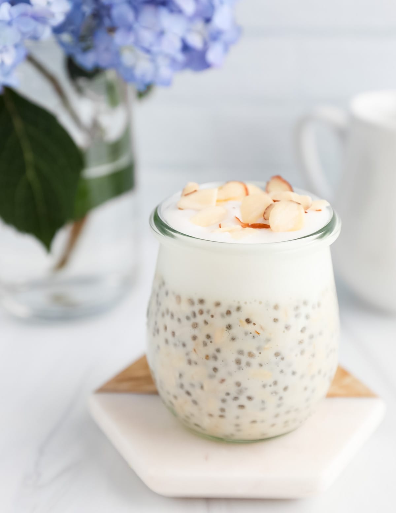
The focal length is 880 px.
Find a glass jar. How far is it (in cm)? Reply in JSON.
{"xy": [243, 330], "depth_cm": 31.3}
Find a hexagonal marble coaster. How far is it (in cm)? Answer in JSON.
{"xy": [234, 461], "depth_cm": 33.4}
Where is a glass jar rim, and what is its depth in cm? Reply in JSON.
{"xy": [277, 246], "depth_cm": 30.5}
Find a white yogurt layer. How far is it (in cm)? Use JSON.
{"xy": [234, 211], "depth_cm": 33.2}
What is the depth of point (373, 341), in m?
0.453
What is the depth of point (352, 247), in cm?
45.3
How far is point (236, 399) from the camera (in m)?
0.321
